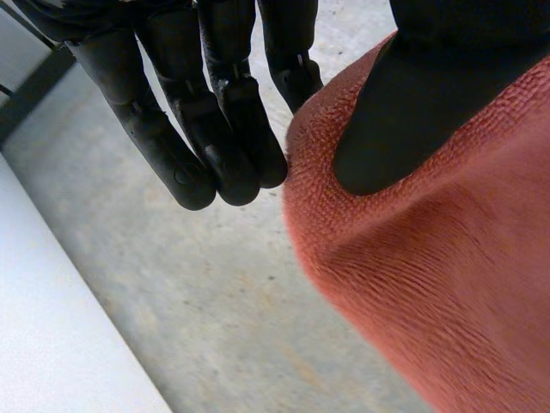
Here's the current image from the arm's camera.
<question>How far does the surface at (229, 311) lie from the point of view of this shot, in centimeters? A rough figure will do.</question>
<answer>63 cm.</answer>
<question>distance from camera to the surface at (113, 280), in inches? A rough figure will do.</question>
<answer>29 in.</answer>
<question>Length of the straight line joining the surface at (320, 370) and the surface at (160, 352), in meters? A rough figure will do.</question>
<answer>0.31 m.</answer>
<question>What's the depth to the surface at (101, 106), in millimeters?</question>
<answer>951 mm.</answer>
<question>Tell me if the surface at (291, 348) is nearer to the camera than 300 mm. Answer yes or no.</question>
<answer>No.</answer>
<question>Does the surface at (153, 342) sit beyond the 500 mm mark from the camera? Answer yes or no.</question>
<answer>Yes.</answer>
